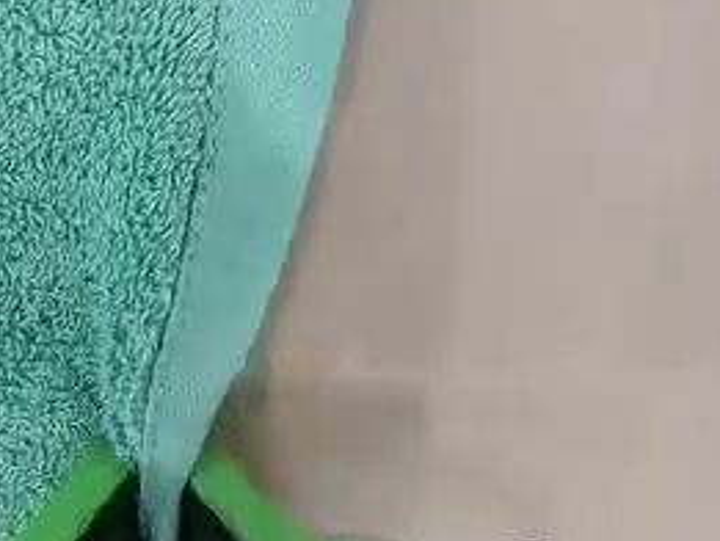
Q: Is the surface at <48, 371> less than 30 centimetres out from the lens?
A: yes
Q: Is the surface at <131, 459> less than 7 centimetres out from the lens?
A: no
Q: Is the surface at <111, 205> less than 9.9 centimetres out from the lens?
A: no
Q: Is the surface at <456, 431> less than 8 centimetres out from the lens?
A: no
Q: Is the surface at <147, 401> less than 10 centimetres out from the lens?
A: no
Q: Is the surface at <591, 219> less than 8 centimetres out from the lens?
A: no
